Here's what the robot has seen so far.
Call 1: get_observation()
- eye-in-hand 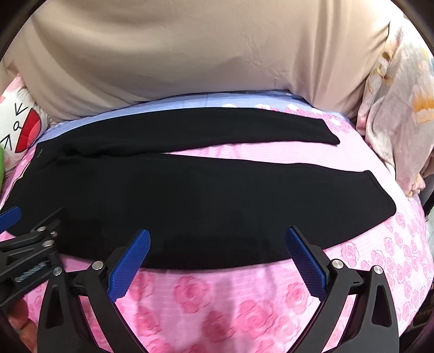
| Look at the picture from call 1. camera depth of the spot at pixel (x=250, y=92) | 46.3 centimeters. |
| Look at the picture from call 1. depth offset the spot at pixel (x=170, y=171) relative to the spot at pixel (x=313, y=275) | 16.9 centimeters. |
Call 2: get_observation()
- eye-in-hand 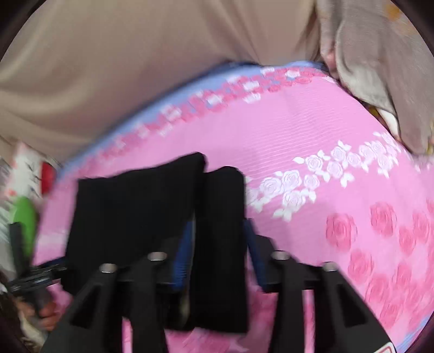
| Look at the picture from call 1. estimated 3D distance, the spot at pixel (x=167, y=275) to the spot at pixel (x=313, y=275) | 13.4 centimeters. |
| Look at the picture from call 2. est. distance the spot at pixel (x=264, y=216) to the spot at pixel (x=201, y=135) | 18.0 centimeters. |
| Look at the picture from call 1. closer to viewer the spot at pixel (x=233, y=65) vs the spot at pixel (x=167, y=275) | The spot at pixel (x=167, y=275). |
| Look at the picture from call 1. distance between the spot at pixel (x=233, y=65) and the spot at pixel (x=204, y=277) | 43.9 centimeters. |
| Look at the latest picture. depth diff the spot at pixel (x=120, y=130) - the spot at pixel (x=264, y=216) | 28.8 centimeters. |
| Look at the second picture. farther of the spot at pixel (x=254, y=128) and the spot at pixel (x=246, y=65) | The spot at pixel (x=246, y=65). |
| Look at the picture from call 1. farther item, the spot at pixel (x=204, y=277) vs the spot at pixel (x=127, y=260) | The spot at pixel (x=204, y=277). |
